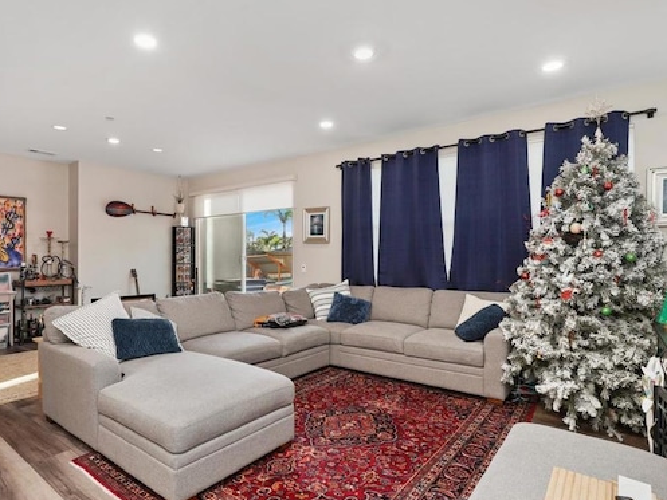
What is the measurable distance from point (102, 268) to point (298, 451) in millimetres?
4951

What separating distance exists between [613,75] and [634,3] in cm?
108

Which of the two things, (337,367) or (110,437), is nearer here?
(110,437)

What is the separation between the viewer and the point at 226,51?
2731 millimetres

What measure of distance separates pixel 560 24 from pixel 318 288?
329 cm

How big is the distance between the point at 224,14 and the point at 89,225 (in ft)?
15.5

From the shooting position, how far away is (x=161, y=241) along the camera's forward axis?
6.83 meters

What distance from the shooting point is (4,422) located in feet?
8.76

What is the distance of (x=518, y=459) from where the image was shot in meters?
1.58

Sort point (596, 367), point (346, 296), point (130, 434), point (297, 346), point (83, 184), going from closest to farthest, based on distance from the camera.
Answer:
point (130, 434) → point (596, 367) → point (297, 346) → point (346, 296) → point (83, 184)

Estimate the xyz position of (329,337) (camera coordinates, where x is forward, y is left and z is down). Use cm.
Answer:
(425, 6, 93)

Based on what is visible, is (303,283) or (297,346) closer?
(297,346)

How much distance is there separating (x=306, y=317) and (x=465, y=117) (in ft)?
9.02

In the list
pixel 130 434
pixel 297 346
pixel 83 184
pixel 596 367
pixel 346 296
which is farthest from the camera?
pixel 83 184

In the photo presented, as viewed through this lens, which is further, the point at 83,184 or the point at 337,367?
the point at 83,184

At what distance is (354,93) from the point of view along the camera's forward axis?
140 inches

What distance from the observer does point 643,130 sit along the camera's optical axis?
3.56 m

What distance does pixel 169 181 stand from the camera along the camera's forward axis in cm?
694

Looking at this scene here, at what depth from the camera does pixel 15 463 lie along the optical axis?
215 cm

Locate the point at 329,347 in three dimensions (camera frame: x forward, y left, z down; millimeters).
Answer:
(4262, 57, 1047)

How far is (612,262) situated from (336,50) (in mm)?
2368

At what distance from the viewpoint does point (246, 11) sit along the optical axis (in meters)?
2.29

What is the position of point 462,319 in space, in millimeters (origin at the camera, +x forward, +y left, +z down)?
(3955, -1214, 672)
